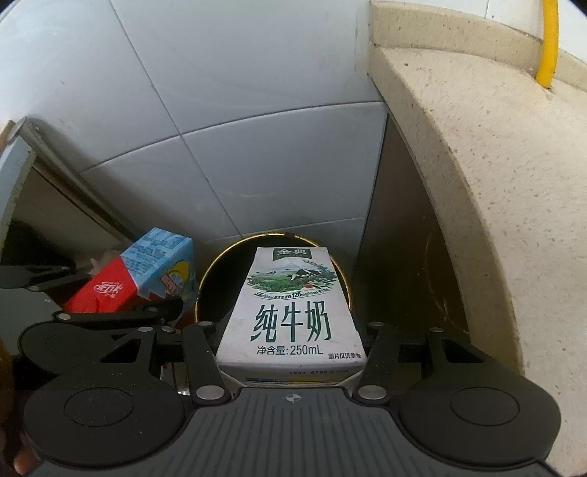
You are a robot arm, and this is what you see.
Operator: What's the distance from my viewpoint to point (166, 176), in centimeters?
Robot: Roughly 32.3 centimeters from the viewpoint.
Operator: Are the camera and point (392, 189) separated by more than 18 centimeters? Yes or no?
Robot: Yes
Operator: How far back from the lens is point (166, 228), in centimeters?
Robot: Roughly 43.9 centimeters.
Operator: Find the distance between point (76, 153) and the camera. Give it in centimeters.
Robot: 24.5 centimeters from the camera.
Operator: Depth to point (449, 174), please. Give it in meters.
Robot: It's 0.130 meters away.
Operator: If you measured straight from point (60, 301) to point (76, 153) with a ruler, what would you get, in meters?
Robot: Best guess: 0.231 meters.
